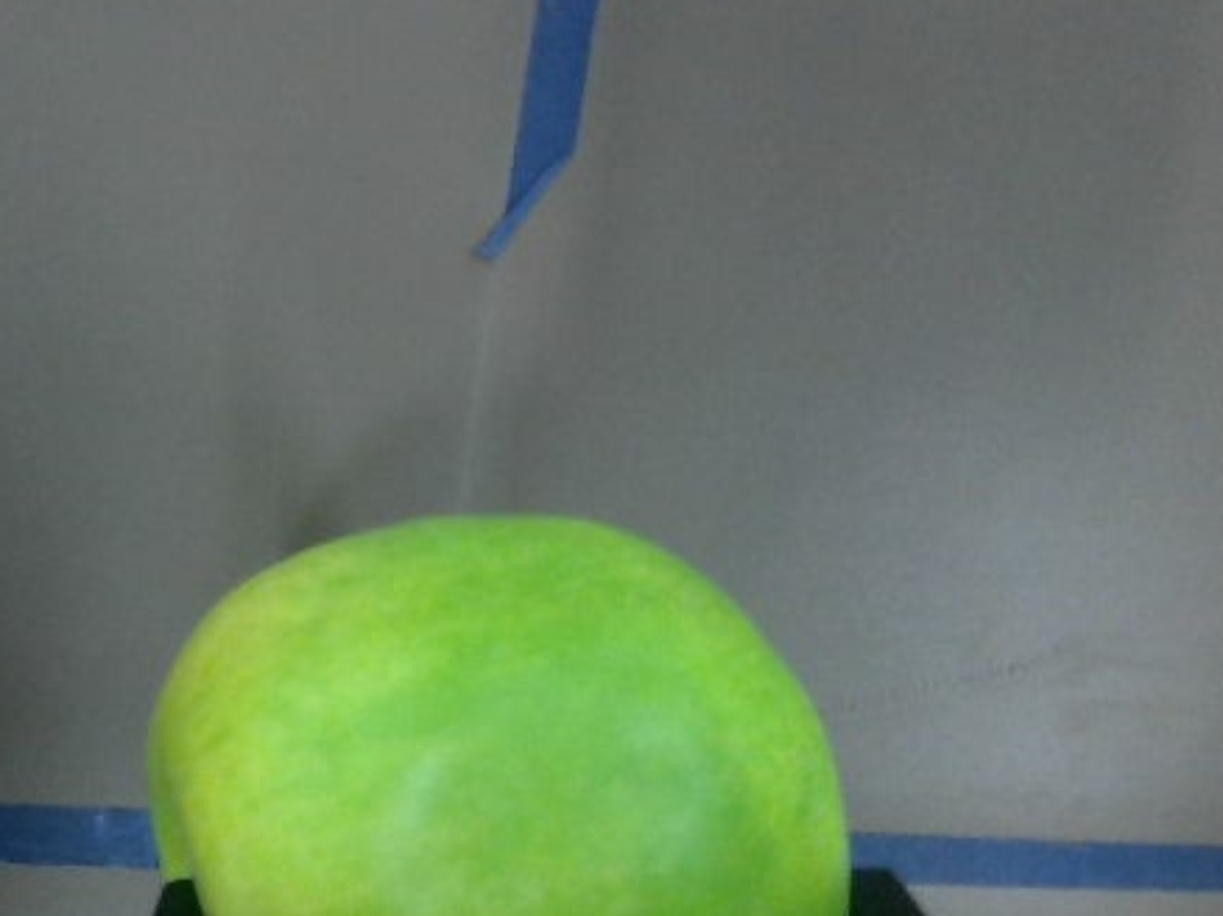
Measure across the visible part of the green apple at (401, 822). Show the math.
Actual size ~ 9.0 cm
Opposite edges: (157, 822), (844, 822)
Size in pixels = 844 - 157 = 687 px
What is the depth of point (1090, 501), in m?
0.239
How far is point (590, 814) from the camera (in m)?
0.147
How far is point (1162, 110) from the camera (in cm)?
23.0
